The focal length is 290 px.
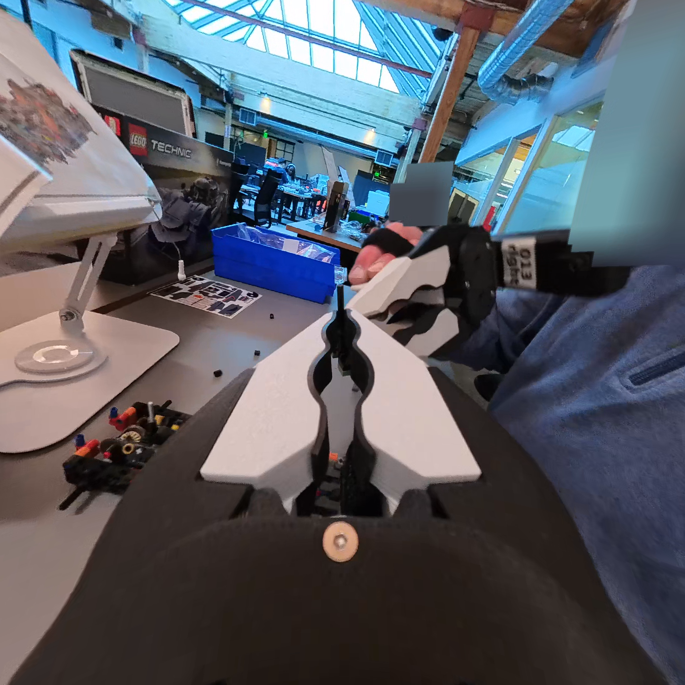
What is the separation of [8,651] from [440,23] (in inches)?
195.98

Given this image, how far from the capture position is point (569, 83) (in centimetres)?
326.9

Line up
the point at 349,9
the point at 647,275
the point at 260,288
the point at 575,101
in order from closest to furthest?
the point at 647,275
the point at 260,288
the point at 575,101
the point at 349,9

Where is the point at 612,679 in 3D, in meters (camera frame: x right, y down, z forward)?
(0.034, 0.043, 0.036)

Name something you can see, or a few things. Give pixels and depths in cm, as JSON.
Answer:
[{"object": "white stand", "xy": [66, 355], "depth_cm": 31.9}, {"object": "sticker sheet", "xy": [206, 296], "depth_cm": 56.8}, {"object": "thin black axle", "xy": [340, 296], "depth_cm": 16.1}, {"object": "grey table", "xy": [229, 344], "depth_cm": 44.4}]

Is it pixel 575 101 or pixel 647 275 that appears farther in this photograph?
pixel 575 101

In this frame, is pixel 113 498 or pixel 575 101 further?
pixel 575 101

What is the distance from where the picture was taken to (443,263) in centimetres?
20.4

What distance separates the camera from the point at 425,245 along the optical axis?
19.1 cm

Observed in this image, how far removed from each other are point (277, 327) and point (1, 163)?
394 millimetres

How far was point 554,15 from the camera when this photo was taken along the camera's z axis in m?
2.267

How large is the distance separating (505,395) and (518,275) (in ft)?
0.779

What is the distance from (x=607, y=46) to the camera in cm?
278.0

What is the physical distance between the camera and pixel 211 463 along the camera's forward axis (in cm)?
6.6

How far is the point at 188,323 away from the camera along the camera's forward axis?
0.465 metres

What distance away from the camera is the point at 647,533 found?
194 millimetres

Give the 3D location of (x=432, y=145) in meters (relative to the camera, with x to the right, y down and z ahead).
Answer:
(1.139, -2.487, 3.633)

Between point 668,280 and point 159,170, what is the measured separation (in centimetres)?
69.8
